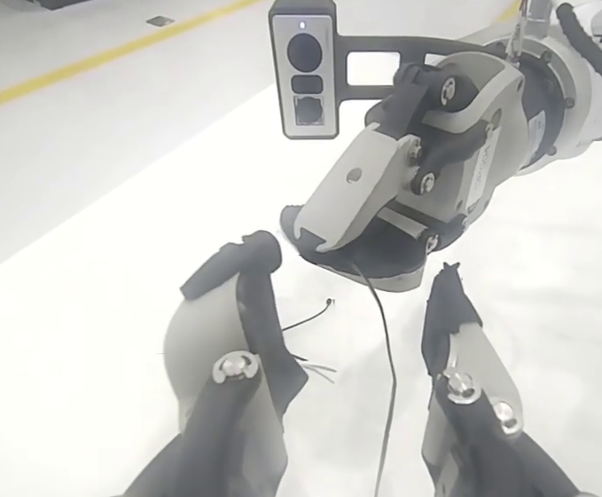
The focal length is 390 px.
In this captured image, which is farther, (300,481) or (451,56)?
(300,481)

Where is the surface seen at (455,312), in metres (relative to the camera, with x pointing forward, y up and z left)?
(0.101, -0.018, -0.043)

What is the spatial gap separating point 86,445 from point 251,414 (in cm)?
25.2

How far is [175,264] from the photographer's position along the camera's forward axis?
0.39 meters

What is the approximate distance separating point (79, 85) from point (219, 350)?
7.783 ft

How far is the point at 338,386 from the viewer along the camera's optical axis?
11.42 inches

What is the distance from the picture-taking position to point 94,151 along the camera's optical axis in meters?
1.76

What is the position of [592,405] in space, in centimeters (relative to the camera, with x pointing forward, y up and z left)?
(26.3, -12.1, -22.5)

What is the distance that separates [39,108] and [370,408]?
2.17 metres

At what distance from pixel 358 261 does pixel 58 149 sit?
191.7cm

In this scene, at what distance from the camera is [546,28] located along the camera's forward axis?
0.19 meters

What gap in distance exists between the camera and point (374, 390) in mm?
285

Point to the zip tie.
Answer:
(394, 389)

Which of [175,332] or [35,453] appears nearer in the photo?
[175,332]

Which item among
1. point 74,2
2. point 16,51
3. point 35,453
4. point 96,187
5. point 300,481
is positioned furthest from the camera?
point 74,2

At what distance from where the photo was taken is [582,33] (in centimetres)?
15.0

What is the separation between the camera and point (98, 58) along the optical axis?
2.31 m

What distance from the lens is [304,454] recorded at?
10.11 inches
